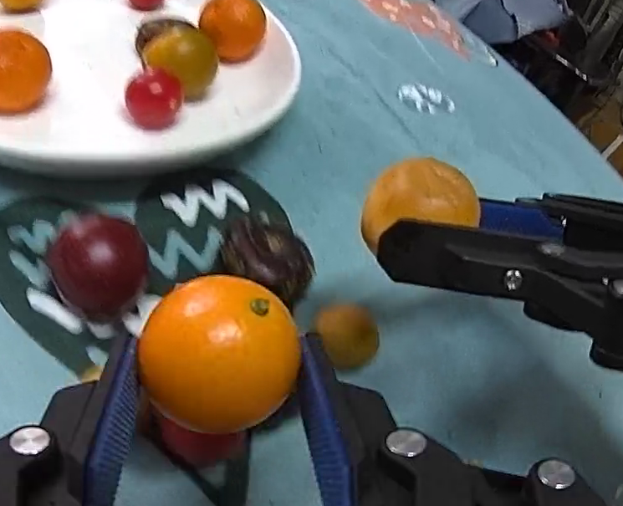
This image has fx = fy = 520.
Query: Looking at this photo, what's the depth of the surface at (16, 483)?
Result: ~61 mm
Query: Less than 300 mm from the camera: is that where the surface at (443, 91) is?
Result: no
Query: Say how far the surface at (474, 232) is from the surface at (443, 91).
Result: ~297 mm
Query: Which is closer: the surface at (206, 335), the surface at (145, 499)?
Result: the surface at (206, 335)
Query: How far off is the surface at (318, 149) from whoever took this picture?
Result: ~305 mm
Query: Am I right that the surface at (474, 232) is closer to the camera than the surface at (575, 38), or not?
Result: yes
